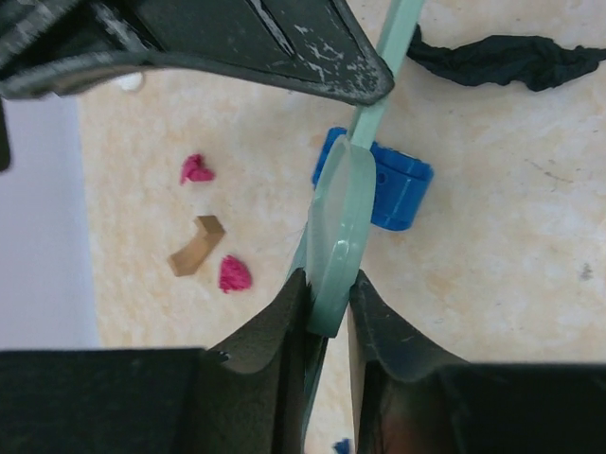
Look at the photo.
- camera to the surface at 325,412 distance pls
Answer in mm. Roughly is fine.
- 379 mm
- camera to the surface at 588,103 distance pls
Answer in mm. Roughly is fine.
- 242 mm
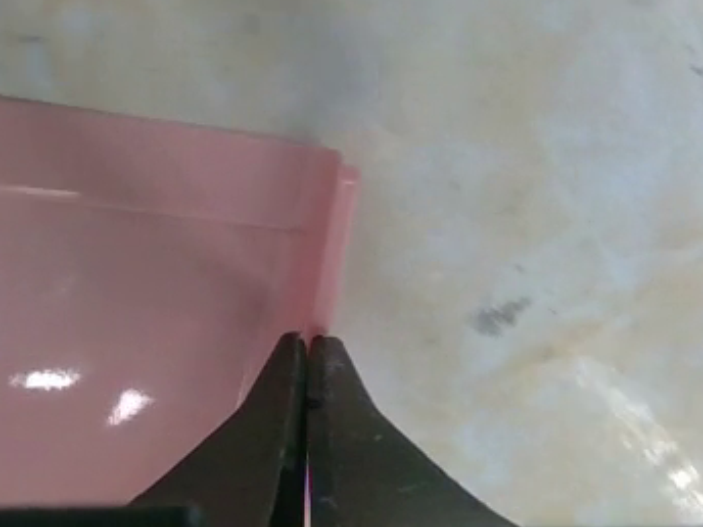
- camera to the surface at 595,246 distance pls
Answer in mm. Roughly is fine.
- 167 mm
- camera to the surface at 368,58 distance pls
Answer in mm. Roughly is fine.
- 147 mm
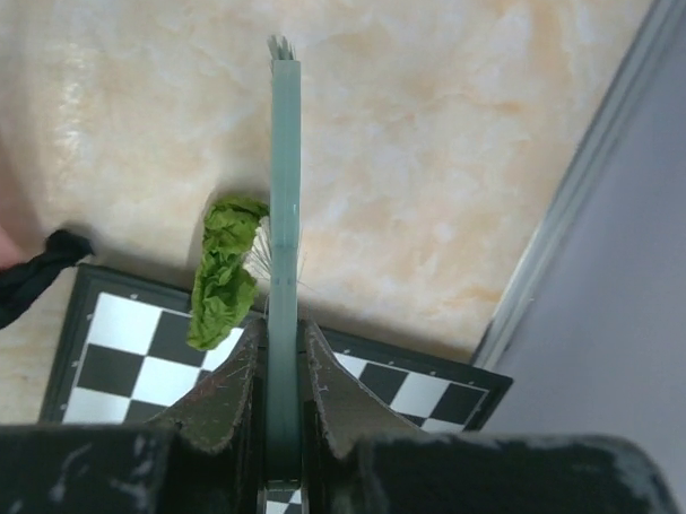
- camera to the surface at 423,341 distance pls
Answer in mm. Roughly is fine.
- 370 mm
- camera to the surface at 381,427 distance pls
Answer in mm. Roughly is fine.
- 75 mm
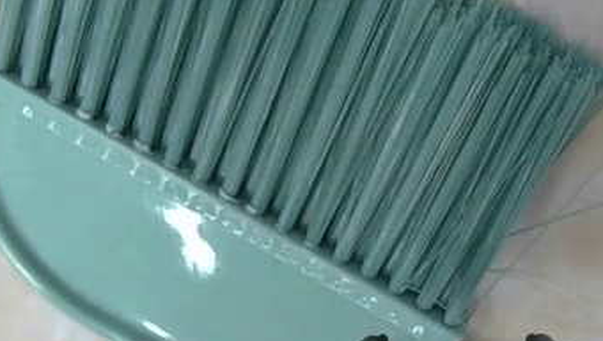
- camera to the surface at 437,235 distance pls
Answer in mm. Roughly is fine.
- 158 mm
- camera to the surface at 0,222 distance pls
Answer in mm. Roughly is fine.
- 198 mm
